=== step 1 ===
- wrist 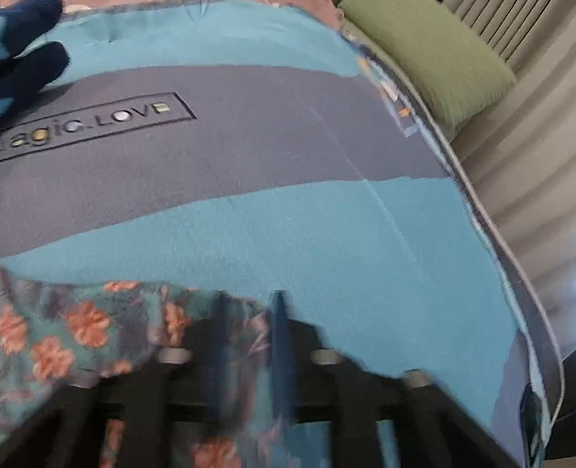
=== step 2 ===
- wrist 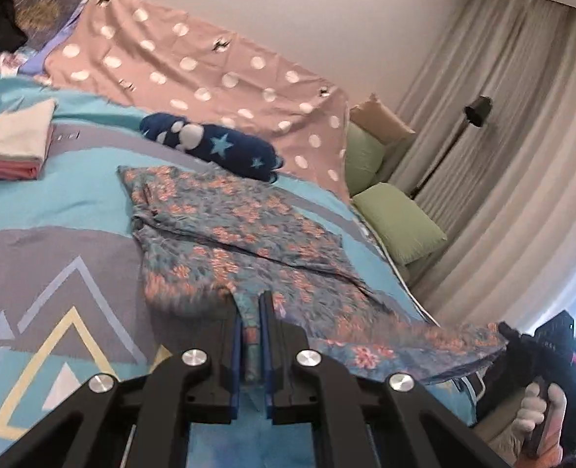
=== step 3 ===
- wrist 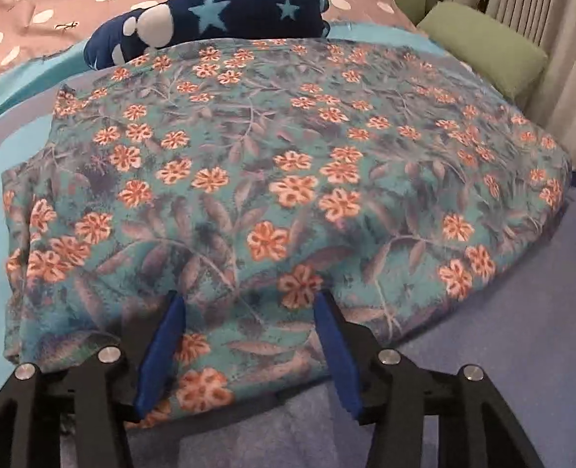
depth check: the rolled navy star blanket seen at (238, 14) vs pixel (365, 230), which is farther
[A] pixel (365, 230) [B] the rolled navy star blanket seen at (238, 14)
[B] the rolled navy star blanket seen at (238, 14)

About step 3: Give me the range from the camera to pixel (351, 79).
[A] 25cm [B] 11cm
[A] 25cm

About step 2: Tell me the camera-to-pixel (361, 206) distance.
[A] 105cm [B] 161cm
[B] 161cm

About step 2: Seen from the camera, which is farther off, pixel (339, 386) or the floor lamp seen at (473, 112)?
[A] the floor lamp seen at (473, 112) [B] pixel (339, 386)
[A] the floor lamp seen at (473, 112)

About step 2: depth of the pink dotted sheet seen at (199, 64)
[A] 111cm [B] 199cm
[A] 111cm

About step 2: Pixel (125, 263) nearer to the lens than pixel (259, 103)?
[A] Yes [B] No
[A] Yes

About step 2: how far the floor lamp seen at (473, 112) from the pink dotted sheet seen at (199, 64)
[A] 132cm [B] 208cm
[A] 132cm

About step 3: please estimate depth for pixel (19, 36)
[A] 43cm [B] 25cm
[A] 43cm

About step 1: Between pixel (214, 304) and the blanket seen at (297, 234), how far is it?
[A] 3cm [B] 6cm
[B] 6cm

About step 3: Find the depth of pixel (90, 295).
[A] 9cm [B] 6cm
[A] 9cm

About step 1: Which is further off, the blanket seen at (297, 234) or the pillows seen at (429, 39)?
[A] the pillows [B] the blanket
[A] the pillows

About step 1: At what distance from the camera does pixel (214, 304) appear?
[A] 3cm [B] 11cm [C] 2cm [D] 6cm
[B] 11cm

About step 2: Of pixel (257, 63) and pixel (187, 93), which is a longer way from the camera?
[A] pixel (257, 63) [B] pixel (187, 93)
[A] pixel (257, 63)

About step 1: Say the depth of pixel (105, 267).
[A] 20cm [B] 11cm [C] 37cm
[B] 11cm

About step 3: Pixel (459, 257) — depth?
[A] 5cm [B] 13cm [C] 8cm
[B] 13cm

